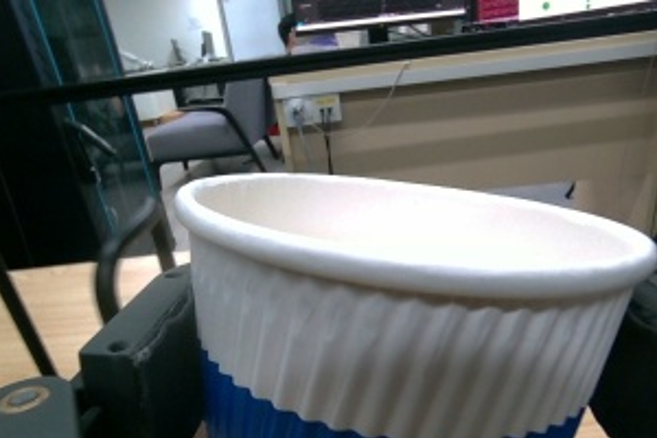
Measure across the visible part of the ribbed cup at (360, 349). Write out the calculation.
True size: about 5.7 cm
Edge pixels: (202, 349), (609, 349)
Apparent size = 609 - 202 = 407 px
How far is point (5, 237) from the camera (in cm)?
124.0
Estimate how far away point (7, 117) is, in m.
1.19
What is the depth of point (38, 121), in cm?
127.6
